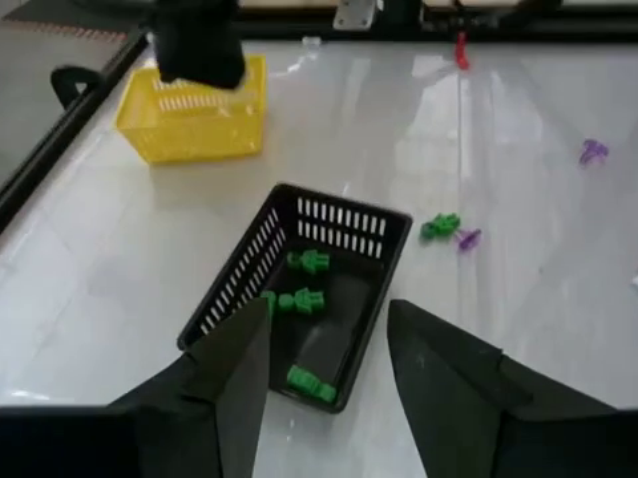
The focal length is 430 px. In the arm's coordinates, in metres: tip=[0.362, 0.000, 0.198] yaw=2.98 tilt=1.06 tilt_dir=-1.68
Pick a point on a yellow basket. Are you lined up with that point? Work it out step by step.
Yellow basket: pixel (185, 121)
Spot straight below the gripper: below the image
Offset right in the image: about -0.125 m
Offset up in the image: about 0.303 m
Image right, in the arm's axes = (cos(yaw), sin(yaw)) = (cos(2.98), sin(2.98)) = (-0.987, 0.161)
Image up, in the arm's axes = (-sin(yaw), cos(yaw)) = (-0.161, -0.987)
Move = offset right * image right + offset up * image up = -0.125 * (-0.987, 0.161) + 0.303 * (-0.161, -0.987) = (0.075, -0.319) m
Target = tip + move = (0.362, 0.000) + (0.075, -0.319) = (0.437, -0.319) m
Length of the move = sqrt(0.075^2 + (-0.319)^2) = 0.328 m
Lined up (within 0.02 m)? 0.328 >= 0.02, so no
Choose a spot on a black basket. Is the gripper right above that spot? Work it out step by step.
Black basket: pixel (306, 219)
Spot straight below the gripper: below the image
Offset right in the image: about -0.012 m
Offset up in the image: about 0.192 m
Image right, in the arm's axes = (cos(yaw), sin(yaw)) = (cos(2.98), sin(2.98)) = (-0.987, 0.161)
Image up, in the arm's axes = (-sin(yaw), cos(yaw)) = (-0.161, -0.987)
Move = offset right * image right + offset up * image up = -0.012 * (-0.987, 0.161) + 0.192 * (-0.161, -0.987) = (-0.019, -0.191) m
Target = tip + move = (0.362, 0.000) + (-0.019, -0.191) = (0.343, -0.191) m
Length of the move = sqrt((-0.019)^2 + (-0.191)^2) = 0.192 m
Lined up (within 0.02 m)? 0.192 >= 0.02, so no
